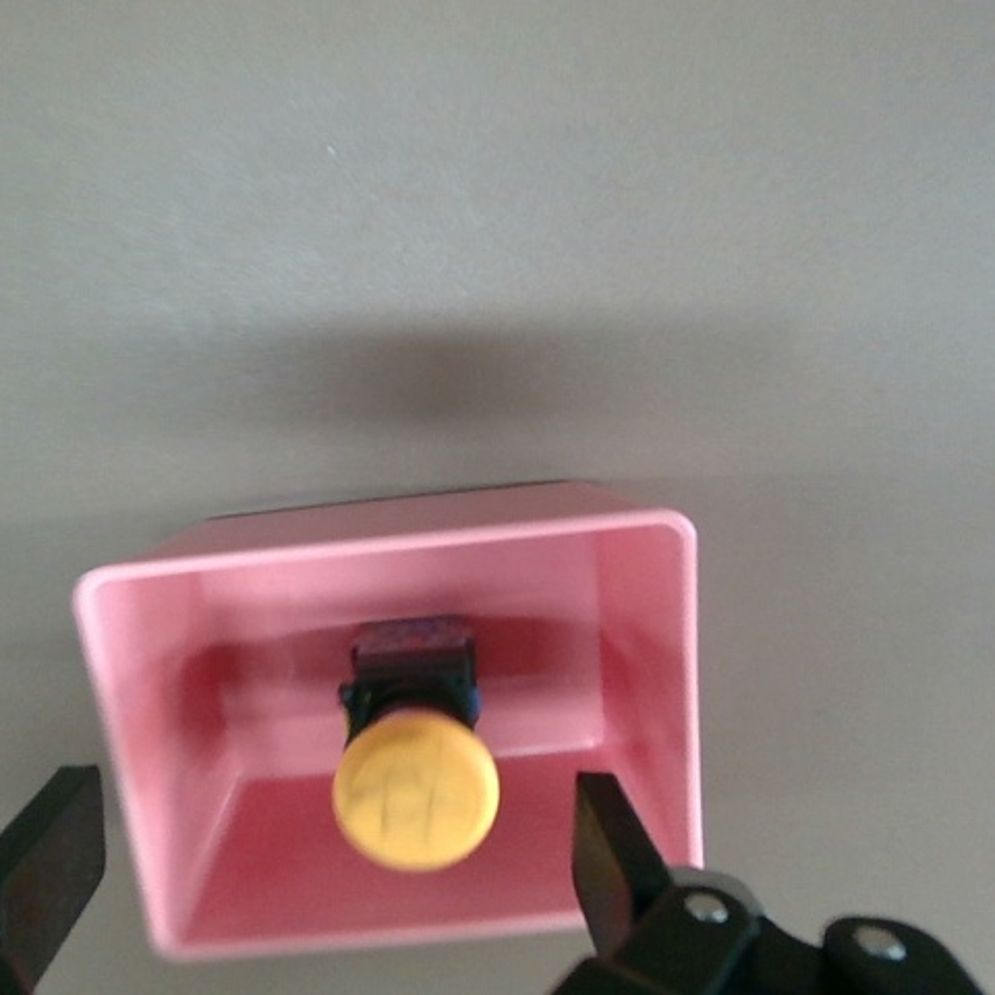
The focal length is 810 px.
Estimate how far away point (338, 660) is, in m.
0.267
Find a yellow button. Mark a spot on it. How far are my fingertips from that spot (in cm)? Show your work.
Where the fingertips would meet: at (346, 792), depth ≈ 16.4 cm
Yellow button: at (419, 778), depth ≈ 18.7 cm
Forward = object depth - fingertip depth = 18.7 - 16.4 = 2.3 cm
Right of the fingertips ≈ 1.6 cm
Down from the fingertips ≈ 0.5 cm
Total distance = √(forward² + right² + down²) = √(2.3² + 1.6² + 0.5²) = 2.8 cm
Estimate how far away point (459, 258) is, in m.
0.239
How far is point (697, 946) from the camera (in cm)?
9.8
